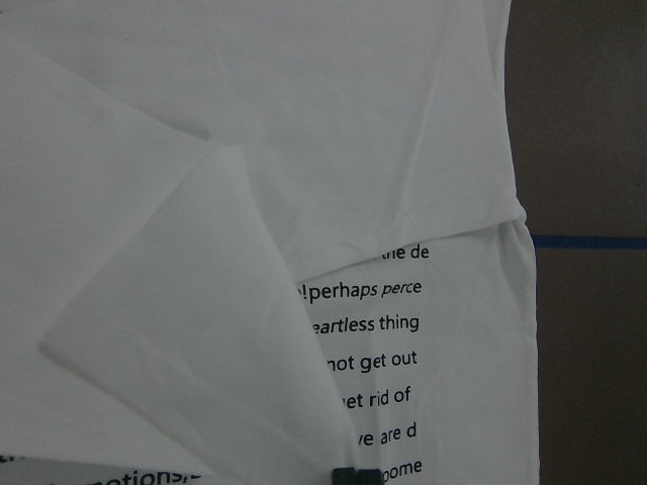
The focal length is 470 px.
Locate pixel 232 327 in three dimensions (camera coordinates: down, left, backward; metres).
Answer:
(0.035, 0.039, -0.200)

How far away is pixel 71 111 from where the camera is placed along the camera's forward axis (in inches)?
8.80

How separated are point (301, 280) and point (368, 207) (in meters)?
0.063

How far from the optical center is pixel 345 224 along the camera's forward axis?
0.279m

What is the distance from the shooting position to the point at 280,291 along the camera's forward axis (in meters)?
0.211

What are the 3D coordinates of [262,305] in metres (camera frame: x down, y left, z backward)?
(0.026, 0.027, -0.204)

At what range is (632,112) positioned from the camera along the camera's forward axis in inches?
16.02

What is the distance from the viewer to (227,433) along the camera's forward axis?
188mm

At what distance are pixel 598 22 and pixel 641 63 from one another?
0.200 ft

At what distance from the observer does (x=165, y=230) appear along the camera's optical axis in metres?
0.217

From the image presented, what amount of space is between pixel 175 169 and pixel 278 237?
0.213ft

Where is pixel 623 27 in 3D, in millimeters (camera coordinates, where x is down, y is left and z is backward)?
(-191, -262, -408)

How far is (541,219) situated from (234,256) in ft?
0.814

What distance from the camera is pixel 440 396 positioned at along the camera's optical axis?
301 mm

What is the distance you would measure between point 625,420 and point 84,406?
0.396 meters

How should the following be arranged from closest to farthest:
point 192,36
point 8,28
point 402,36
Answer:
1. point 8,28
2. point 192,36
3. point 402,36

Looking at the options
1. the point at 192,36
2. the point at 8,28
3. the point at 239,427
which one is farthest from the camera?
the point at 192,36

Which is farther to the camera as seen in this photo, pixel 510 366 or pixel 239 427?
pixel 510 366

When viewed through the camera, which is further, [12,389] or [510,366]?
[510,366]

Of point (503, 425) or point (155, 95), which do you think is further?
point (503, 425)

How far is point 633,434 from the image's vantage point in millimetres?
382

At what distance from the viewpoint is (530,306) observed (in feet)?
1.115

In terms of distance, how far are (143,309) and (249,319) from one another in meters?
0.049
